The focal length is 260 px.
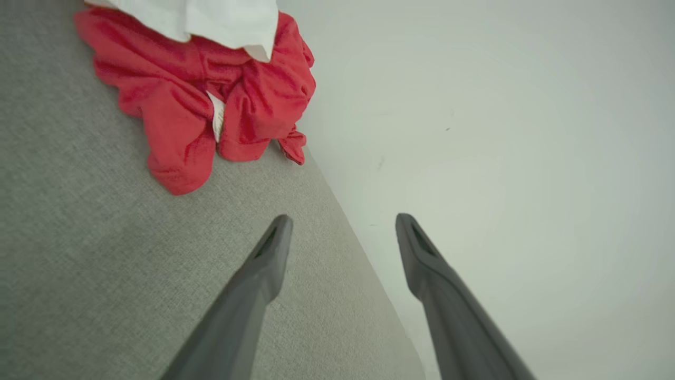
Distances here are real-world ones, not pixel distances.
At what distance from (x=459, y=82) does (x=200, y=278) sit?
1.792ft

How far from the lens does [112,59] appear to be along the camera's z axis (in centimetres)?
13.3

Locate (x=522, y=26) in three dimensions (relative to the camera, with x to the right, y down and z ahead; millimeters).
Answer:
(337, -279, 449)

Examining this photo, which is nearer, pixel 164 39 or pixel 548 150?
pixel 164 39

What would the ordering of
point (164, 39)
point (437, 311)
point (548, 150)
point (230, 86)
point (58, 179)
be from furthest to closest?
1. point (548, 150)
2. point (230, 86)
3. point (164, 39)
4. point (58, 179)
5. point (437, 311)

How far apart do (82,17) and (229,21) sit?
0.074 meters

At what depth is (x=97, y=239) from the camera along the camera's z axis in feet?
0.384

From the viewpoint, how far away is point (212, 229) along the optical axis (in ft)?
0.574

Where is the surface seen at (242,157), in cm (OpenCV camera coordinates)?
(-7.8, -2.1, 22.1)

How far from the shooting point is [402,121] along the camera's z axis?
0.558 m

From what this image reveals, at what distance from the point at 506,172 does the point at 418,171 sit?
0.192 metres

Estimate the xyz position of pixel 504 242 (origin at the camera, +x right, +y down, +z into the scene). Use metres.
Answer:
(0.434, 0.154, 0.654)

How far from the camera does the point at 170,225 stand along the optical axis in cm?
15.0

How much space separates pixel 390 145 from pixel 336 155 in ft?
0.416

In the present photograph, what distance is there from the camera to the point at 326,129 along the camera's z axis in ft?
1.923

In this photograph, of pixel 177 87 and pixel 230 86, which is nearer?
pixel 177 87

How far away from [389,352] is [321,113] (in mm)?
461

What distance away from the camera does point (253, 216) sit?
0.215 metres

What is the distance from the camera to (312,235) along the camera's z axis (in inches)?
11.53

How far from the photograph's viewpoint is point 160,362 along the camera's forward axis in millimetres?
123

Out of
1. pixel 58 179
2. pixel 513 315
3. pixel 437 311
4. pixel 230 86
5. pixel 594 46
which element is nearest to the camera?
pixel 437 311

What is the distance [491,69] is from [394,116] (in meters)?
0.201

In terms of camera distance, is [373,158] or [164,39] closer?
[164,39]
